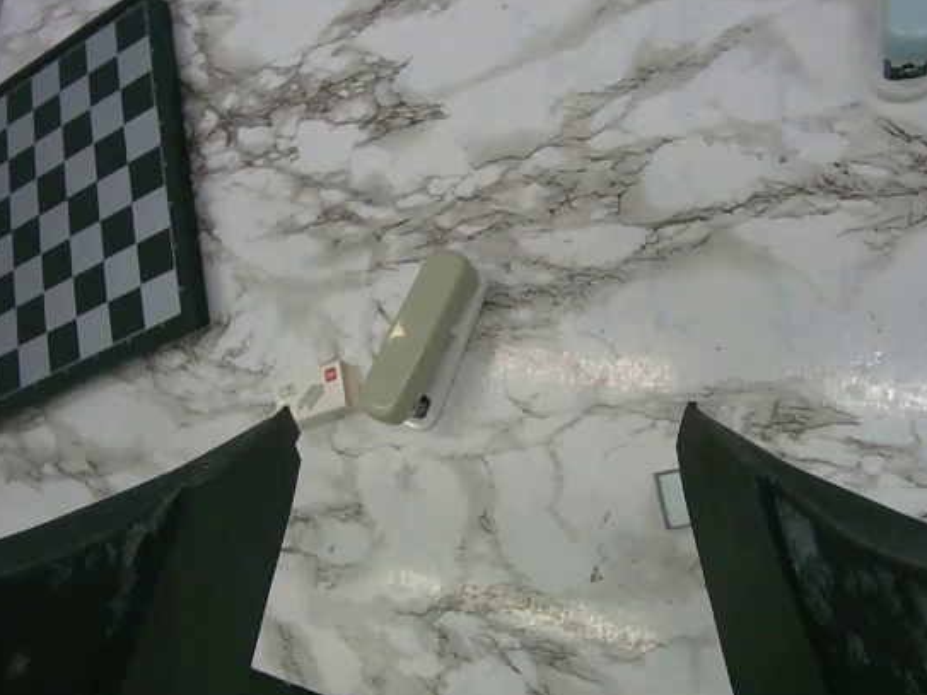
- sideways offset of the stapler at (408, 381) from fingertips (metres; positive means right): -0.050
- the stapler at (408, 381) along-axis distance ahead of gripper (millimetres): 140
